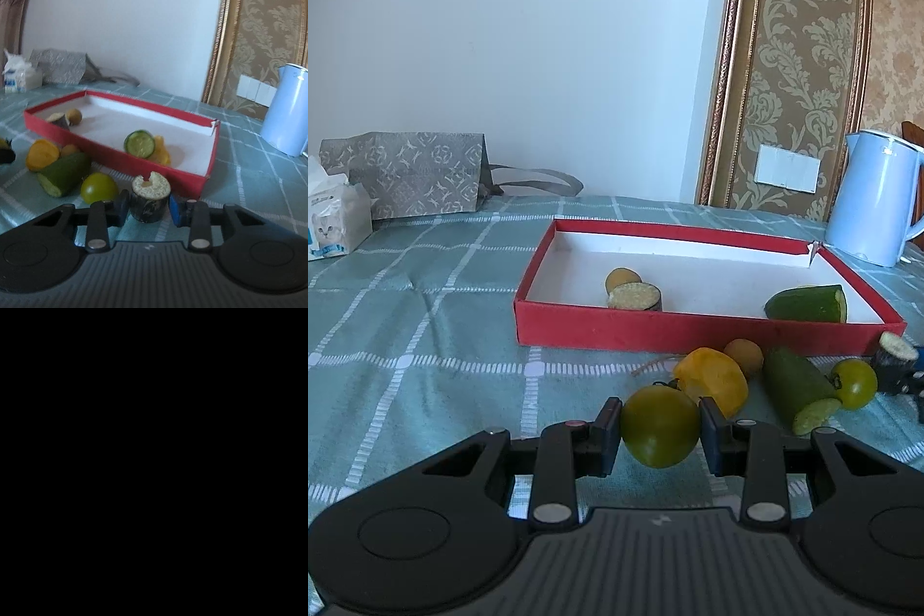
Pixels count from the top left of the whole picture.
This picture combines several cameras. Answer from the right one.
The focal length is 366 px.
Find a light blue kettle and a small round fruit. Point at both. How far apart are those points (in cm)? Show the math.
Light blue kettle: at (881, 219), depth ≈ 53.5 cm
Small round fruit: at (745, 353), depth ≈ 22.9 cm
Offset across the image ≈ 38.3 cm
Depth offset = 53.5 - 22.9 = 30.6 cm
Straight-line distance = sqrt(offset across the image^2 + depth offset^2) = sqrt(38.3^2 + 30.6^2) = 49.0 cm
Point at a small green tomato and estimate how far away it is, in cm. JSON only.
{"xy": [855, 382], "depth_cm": 20.7}
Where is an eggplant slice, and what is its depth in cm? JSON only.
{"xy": [635, 296], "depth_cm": 24.2}
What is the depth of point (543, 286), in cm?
29.7
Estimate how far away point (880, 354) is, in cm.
22.9
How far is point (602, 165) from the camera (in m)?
0.764
